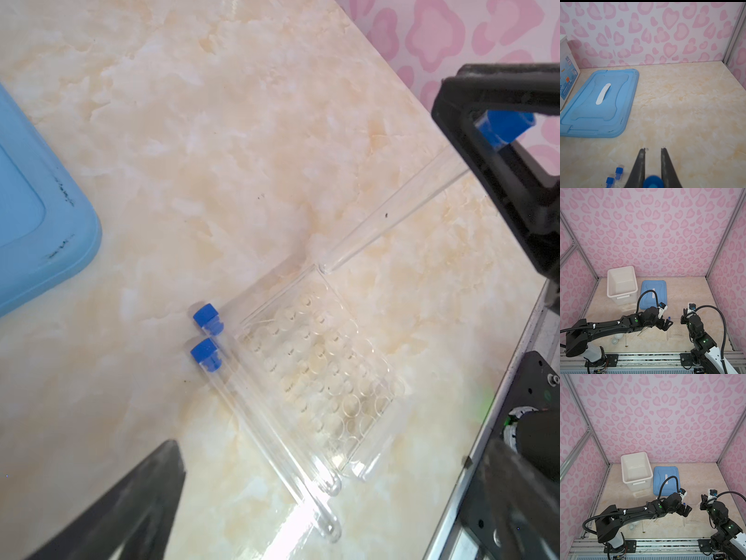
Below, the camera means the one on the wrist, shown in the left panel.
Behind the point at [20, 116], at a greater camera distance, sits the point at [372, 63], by 17 cm.
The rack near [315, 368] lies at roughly 26 cm from the camera.
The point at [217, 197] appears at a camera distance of 29 cm.
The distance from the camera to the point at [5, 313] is 22 cm.
